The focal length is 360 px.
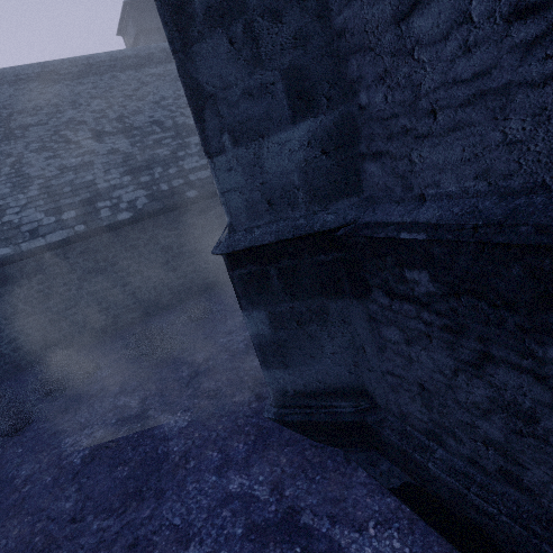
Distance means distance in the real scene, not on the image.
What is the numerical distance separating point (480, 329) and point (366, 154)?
1.53m

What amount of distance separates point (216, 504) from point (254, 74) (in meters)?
4.14

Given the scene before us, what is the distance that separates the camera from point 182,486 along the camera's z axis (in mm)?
3988

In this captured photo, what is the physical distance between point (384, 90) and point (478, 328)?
66.8 inches

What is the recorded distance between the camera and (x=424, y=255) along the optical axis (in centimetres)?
248

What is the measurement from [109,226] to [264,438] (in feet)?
24.5

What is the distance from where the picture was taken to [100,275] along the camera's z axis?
9.67 metres

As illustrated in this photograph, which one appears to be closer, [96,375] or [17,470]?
[17,470]

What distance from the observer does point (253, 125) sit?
126 inches

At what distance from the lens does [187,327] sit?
8875 mm

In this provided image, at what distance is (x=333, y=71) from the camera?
2889 mm

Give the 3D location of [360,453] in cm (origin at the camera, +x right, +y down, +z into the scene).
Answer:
(89, 191, 380)

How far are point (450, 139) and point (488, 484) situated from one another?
2.46 m

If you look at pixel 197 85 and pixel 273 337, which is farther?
pixel 273 337

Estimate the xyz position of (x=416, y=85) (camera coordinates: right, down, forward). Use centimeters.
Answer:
(86, -118, 239)

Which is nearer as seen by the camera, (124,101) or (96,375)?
(96,375)

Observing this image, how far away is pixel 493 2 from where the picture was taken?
1.90 metres

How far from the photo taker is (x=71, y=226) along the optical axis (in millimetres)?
9273

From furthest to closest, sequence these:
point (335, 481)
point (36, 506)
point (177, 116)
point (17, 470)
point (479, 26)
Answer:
point (177, 116) → point (17, 470) → point (36, 506) → point (335, 481) → point (479, 26)

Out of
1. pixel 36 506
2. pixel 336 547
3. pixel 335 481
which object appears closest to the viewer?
pixel 336 547

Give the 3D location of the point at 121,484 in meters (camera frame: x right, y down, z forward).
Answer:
(-1.94, 2.62, 4.23)

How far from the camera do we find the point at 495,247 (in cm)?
205

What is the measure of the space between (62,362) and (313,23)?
336 inches
